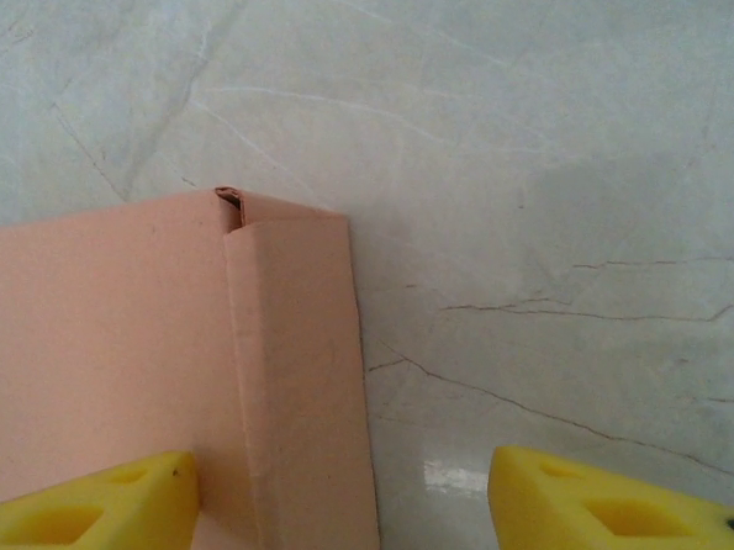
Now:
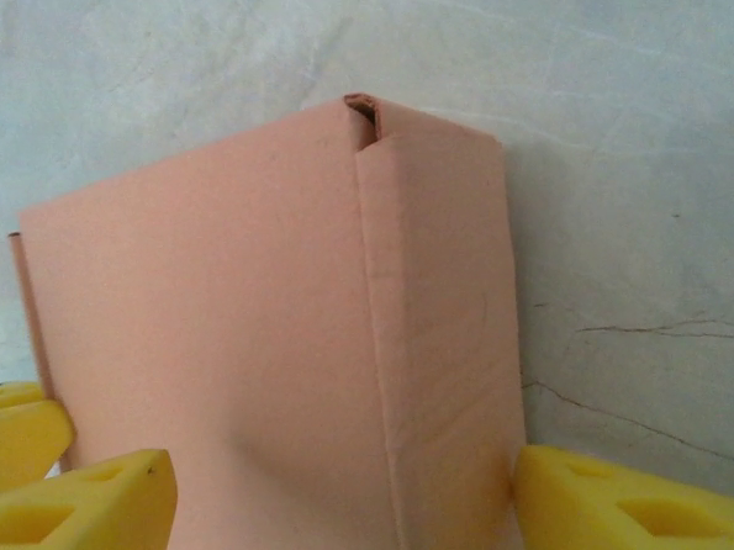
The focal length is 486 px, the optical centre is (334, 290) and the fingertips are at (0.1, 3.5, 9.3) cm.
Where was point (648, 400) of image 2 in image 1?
[495, 371]
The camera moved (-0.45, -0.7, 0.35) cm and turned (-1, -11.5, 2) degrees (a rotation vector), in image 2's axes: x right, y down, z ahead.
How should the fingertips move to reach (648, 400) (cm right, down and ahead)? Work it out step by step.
In image 1: (495, 371)
Lens distortion: small
With the camera's turn undone = (495, 371) rotated by (1, 11.5, -2) degrees = (615, 362)
Disparity in y = 362 - 400 = -38 px
Pixels from centre = 362 - 290 = 72 px
Depth = (focal length * move down - pixels from centre * move ahead) / disparity = (486 * (-0.7) - 72 * 0.35) / (-38) = (-340.2 - 25.2) / (-38) = -365.4 / (-38) = 9.6 cm
Right of the camera = (x - centre x) * depth / focal length = (648 - 334) * 9.6 / 486 = 6.2 cm
Down from the camera = (y - centre y) * depth / focal length = (400 - 290) * 9.6 / 486 = 2.2 cm
Offset = (right, down, depth) - fingertips = (6.2, 2.2, 9.6) - (0.1, 3.5, 9.3) = (6.1, -1.3, 0.3) cm
Would the fingertips close on that exact spot? no
